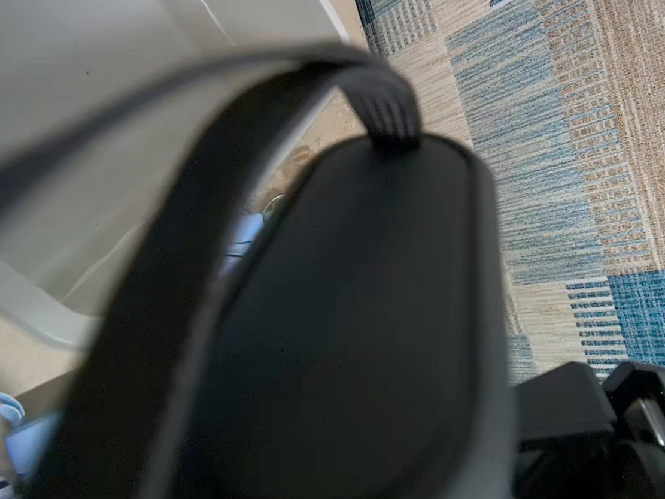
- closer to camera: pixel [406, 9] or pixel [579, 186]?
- Pixel [579, 186]
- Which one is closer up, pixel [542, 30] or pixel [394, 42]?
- Pixel [542, 30]
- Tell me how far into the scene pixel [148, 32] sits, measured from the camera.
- 370 mm
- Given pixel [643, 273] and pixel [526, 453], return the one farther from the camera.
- Pixel [643, 273]
